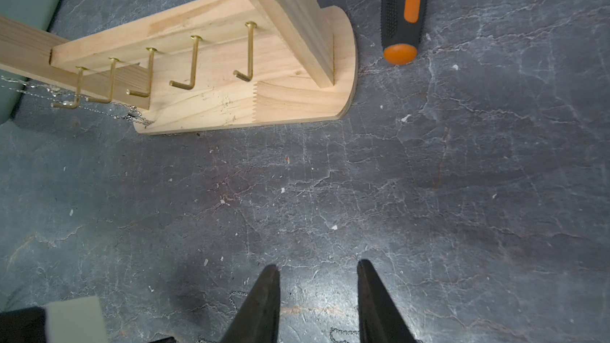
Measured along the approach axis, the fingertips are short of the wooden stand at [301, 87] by 14cm.
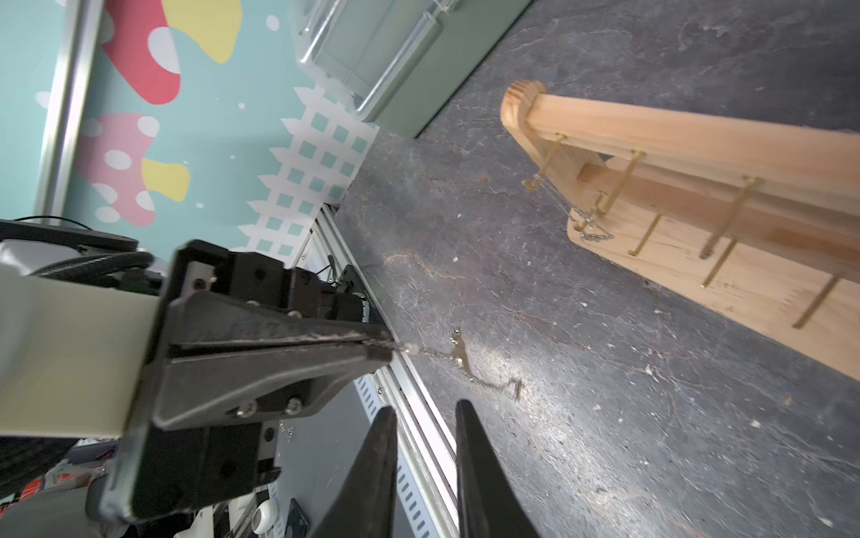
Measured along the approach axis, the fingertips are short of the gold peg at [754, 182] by 5cm.
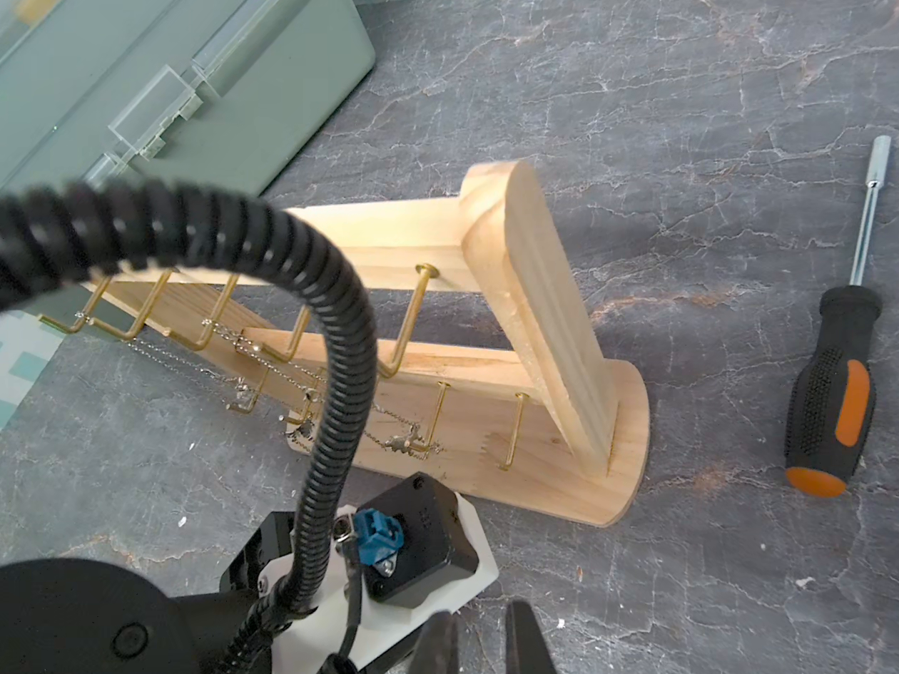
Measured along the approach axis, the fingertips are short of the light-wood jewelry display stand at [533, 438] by 18cm.
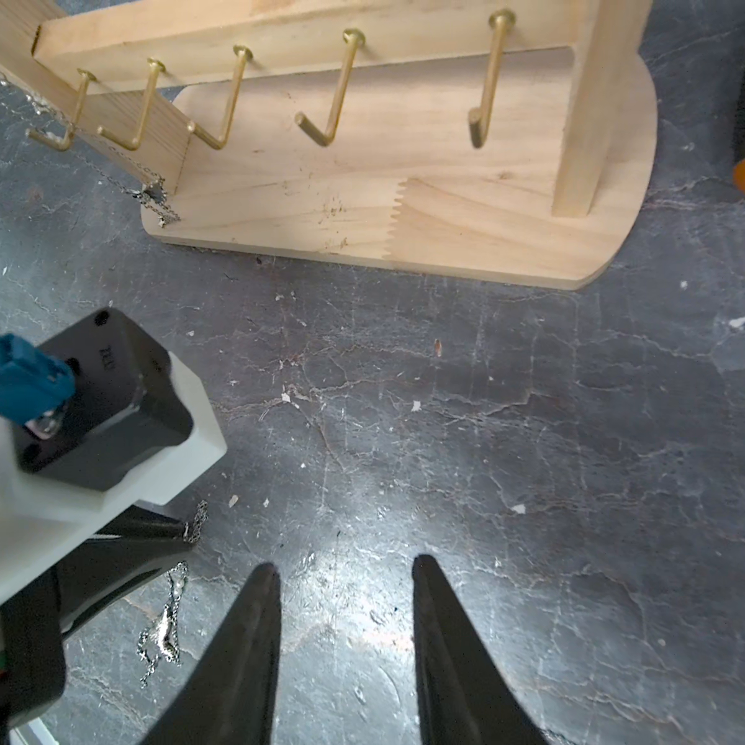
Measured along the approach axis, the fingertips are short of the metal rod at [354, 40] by 8cm.
